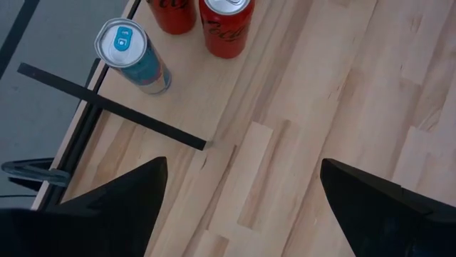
Looking at this frame, should the TCP go left to align with the red can at <225, 13>?
Yes.
Is the red can at <225, 13> higher or lower than the gripper's aim point in the wrist camera, and by what distance, in metres? Tell me briefly.
Just 0.09 m up.
How far forward, along the gripper's axis, is the red can at <225, 13> from the tips of the jaws, in metres? Tell me briefly.
Around 0.18 m to go.
